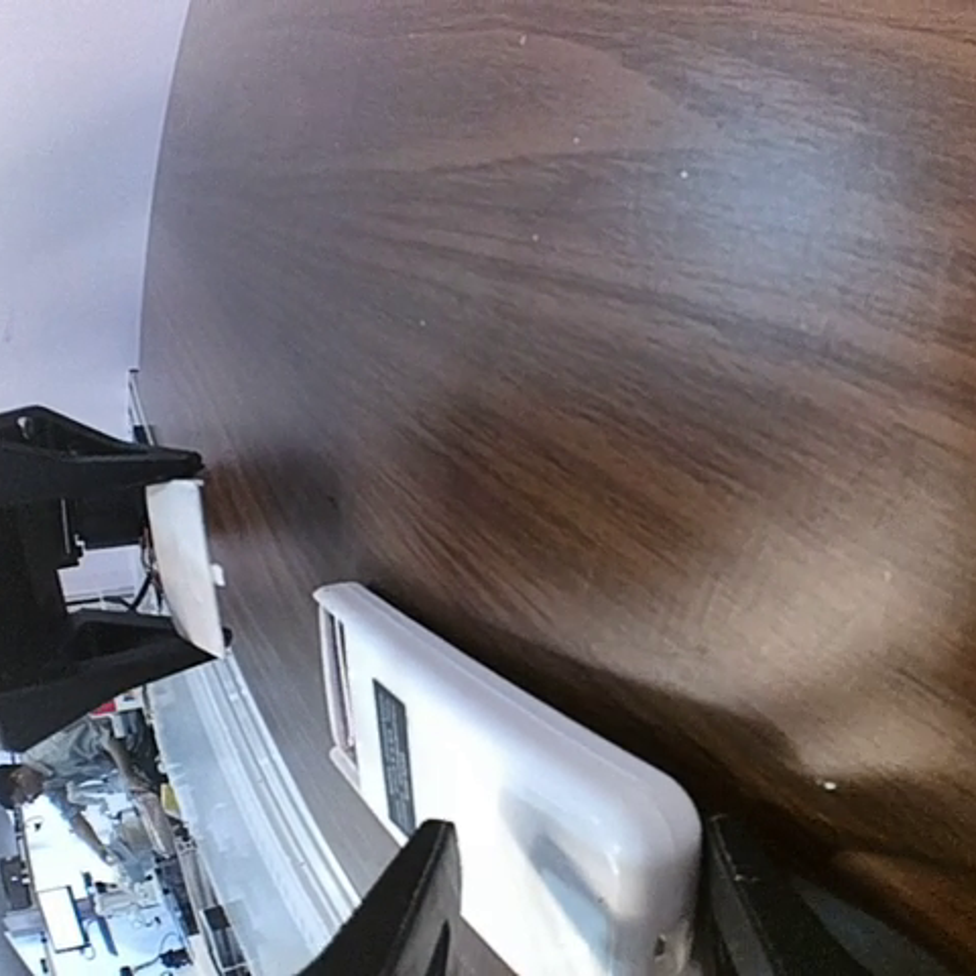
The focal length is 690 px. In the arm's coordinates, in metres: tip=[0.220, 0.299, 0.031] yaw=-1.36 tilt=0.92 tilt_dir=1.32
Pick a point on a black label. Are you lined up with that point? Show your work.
Black label: at (391, 716)
Where the gripper would land if it went straight down: (577, 852)
Offset right in the picture: about -0.061 m
Offset up in the picture: about 0.004 m
Picture right, in the arm's axes = (cos(yaw), sin(yaw)) = (cos(-1.36), sin(-1.36)) = (0.209, -0.978)
Picture up, in the arm's axes = (-sin(yaw), cos(yaw)) = (0.978, 0.209)
Move = offset right * picture right + offset up * picture up = -0.061 * (0.209, -0.978) + 0.004 * (0.978, 0.209) = (-0.009, 0.060) m
Goal = tip + move = (0.220, 0.299) + (-0.009, 0.060) = (0.211, 0.359) m
Length of the move = sqrt((-0.009)^2 + 0.060^2) = 0.061 m
Lined up (within 0.02 m)? 0.061 >= 0.02, so no
